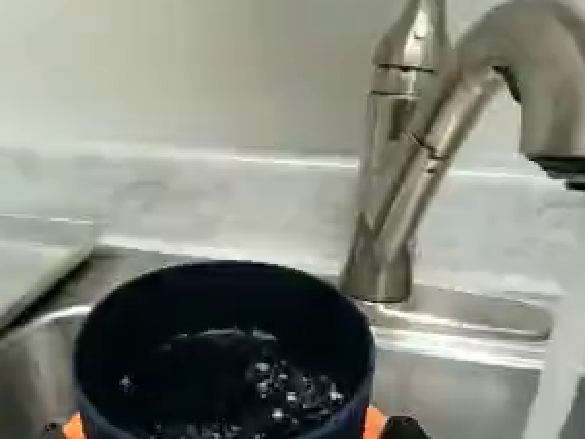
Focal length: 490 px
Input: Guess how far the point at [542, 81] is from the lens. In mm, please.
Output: 169 millimetres
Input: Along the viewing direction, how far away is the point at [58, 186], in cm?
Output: 49 centimetres
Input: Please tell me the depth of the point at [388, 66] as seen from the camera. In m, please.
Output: 0.34 metres
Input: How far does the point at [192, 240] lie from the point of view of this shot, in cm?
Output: 49 centimetres
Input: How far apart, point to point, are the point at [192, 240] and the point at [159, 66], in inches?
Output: 6 inches
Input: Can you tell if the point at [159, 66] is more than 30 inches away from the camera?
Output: No
